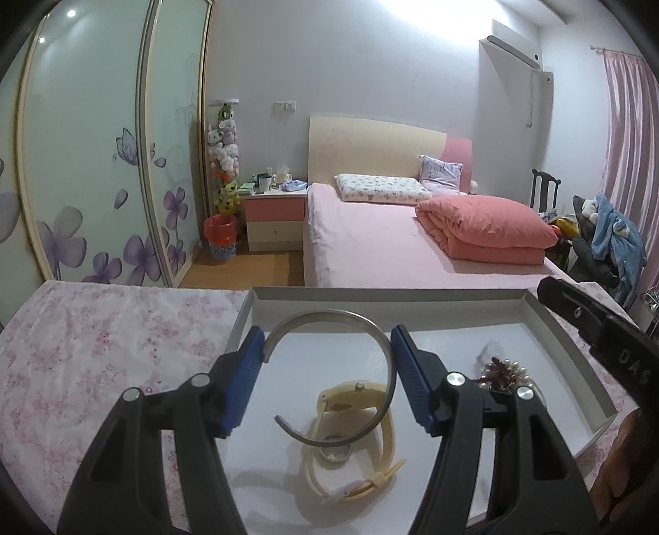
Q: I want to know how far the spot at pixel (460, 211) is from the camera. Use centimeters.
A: 99.4
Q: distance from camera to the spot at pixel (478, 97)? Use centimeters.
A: 165.2
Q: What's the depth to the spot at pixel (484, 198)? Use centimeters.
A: 111.1
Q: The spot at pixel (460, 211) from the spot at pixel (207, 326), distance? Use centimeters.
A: 108.7
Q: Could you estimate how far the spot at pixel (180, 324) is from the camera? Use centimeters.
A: 21.8
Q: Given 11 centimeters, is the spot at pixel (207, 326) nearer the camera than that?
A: No
